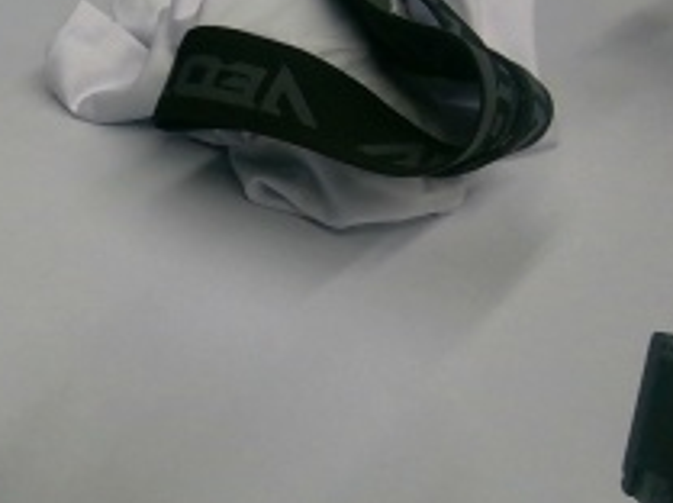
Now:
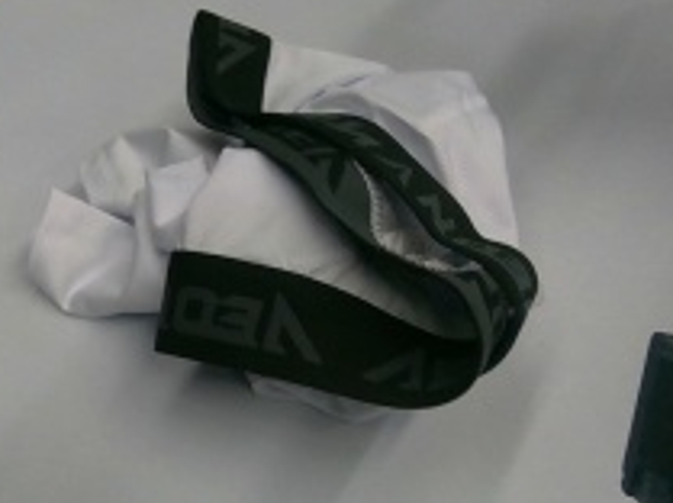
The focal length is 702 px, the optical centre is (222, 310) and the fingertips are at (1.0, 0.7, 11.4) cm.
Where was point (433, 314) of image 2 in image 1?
[440, 124]
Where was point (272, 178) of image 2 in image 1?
out of view
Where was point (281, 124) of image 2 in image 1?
out of view
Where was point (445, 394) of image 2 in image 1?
[439, 170]
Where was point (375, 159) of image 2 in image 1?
out of view
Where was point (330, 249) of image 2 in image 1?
[342, 38]
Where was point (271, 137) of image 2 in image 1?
out of view
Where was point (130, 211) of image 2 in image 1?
[153, 33]
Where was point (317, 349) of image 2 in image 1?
[314, 116]
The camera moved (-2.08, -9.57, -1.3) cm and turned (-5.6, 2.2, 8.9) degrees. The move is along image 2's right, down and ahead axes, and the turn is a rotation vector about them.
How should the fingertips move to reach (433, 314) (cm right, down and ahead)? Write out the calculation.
Match in image 1: (440, 124)
Lens distortion: small
Corrected for the turn = (440, 124) rotated by (5.6, -2.2, -8.9) degrees = (380, 20)
Shift in y = 20 − 314 = -294 px
Pixels from centre = 20 − 310 = -290 px
Depth = (focal length × move down − pixels from centre × move ahead) / shift = (702 × (-9.57) − (-290) × (-1.3)) / (-294) = (-6718.14 − 377) / (-294) = -7095.14 / (-294) = 24.1 cm
Right of the camera = (x − centre x) × depth / focal length = (433 − 222) × 24.1 / 702 = 7.2 cm
Down from the camera = (y − centre y) × depth / focal length = (314 − 310) × 24.1 / 702 = 0.1 cm
Offset = (right, down, depth) − fingertips = (7.2, 0.1, 24.1) − (1.0, 0.7, 11.4) = (6.2, -0.6, 12.7) cm
Is that point where the fingertips would close? no
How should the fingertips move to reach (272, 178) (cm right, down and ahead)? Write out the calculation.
Match in image 1: out of view, so can't triangulate
Estimated depth ≈ 24.0 cm
Right of the camera = (x − centre x) × depth / focal length = (272 − 222) × 24.0 / 702 = 1.7 cm
Down from the camera = (y − centre y) × depth / focal length = (178 − 310) × 24.0 / 702 = -4.5 cm
Offset = (right, down, depth) − fingertips = (1.7, -4.5, 24.0) − (1.0, 0.7, 11.4) = (0.7, -5.2, 12.6) cm
Is that point where the fingertips would close? no
